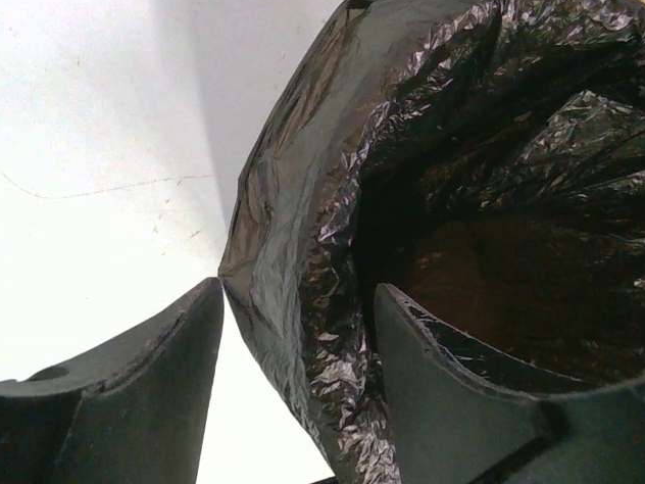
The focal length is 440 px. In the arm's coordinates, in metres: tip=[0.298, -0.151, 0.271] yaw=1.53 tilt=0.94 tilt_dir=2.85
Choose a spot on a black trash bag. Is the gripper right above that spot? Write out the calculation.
Black trash bag: at (488, 167)
Where the gripper would land: (295, 292)
Error right in the picture ≈ 0.147 m
Error up in the picture ≈ 0.063 m
Picture right, in the arm's axes = (cos(yaw), sin(yaw)) = (cos(1.53), sin(1.53)) = (0.041, 0.999)
Picture up, in the arm's axes = (-sin(yaw), cos(yaw)) = (-0.999, 0.041)
Move = error right × picture right + error up × picture up = 0.147 × (0.041, 0.999) + 0.063 × (-0.999, 0.041) = (-0.057, 0.149) m
New position = tip + move = (0.298, -0.151) + (-0.057, 0.149) = (0.241, -0.002) m
Length of the move = √((-0.057)² + 0.149²) = 0.160 m
Lined up (within 0.02 m)? 0.160 ≥ 0.02, so no
